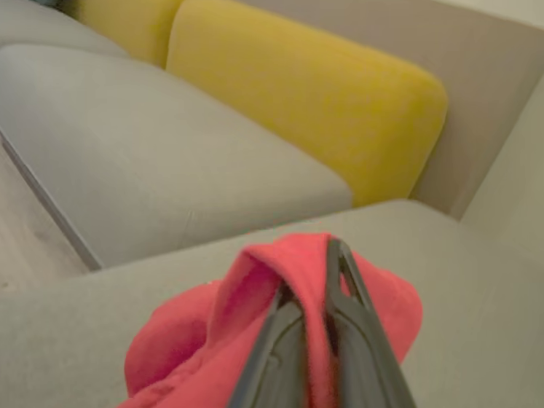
Query: Is the seat near (508, 339) in excess of 100 cm from the lens? (Y/N)
Result: N.
Query: How far back from the lens is point (446, 179)? Round it.
Result: About 109 cm.
Query: What depth does the camera see point (154, 271) at? Round it.
Result: About 43 cm.
Query: Tell me how far it is between point (181, 264) and the seat near (508, 339). Round it.
Result: About 46 cm.
